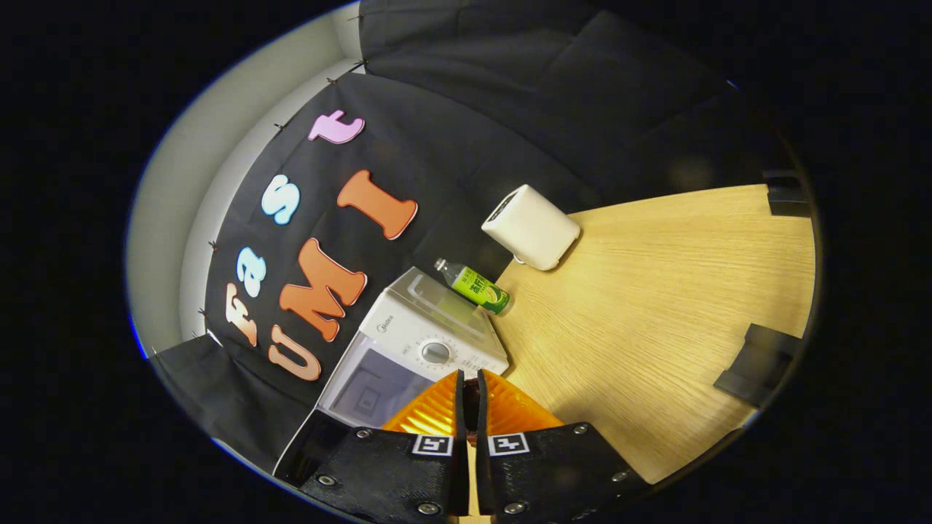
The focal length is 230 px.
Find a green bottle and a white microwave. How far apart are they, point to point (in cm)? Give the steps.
Green bottle: at (477, 287), depth ~ 50.1 cm
White microwave: at (429, 342), depth ~ 30.1 cm
Difference in the image plane ~ 9.8 cm
Depth difference = 50.1 - 30.1 = 20.0 cm
Straight-line distance = sqrt(difference in the image plane**2 + depth difference**2) = sqrt(9.8**2 + 20.0**2) = 22.3 cm
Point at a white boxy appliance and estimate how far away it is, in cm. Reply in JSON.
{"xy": [531, 227], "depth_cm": 39.4}
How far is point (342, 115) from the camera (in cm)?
66.2
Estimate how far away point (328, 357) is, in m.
0.750
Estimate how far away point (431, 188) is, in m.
0.713
